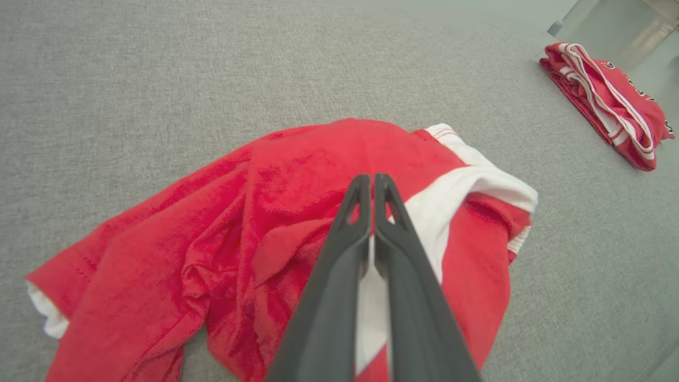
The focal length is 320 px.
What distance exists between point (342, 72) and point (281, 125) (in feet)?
0.272

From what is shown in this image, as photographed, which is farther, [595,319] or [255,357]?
[595,319]

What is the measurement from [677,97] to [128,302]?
2.541 m

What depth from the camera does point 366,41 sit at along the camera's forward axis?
29.2cm

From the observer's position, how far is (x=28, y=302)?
13.4 cm

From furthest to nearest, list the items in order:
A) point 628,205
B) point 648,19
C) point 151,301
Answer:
point 648,19
point 628,205
point 151,301

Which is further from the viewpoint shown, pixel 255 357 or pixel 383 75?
pixel 383 75

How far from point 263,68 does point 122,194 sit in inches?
5.04

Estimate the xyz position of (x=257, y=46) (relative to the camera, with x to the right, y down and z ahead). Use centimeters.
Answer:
(-6.4, -11.4, 24.5)

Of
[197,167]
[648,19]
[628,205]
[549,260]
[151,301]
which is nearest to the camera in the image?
[151,301]

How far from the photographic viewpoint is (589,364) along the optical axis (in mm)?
204

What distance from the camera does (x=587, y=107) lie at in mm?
347

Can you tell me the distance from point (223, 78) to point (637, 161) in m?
0.426

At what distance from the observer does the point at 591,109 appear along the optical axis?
0.342m

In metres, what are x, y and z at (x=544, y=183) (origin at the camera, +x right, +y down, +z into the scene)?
(0.180, -0.006, 0.264)

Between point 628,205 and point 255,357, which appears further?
point 628,205

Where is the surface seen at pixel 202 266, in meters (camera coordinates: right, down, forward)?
(-0.058, 0.032, 0.140)

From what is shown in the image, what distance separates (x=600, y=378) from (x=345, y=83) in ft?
0.913

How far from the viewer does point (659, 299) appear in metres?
0.249

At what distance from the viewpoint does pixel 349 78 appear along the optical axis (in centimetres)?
25.6

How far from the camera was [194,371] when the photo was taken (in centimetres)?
14.2

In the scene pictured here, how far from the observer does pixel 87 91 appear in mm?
186

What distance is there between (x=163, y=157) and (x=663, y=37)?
142.74 inches
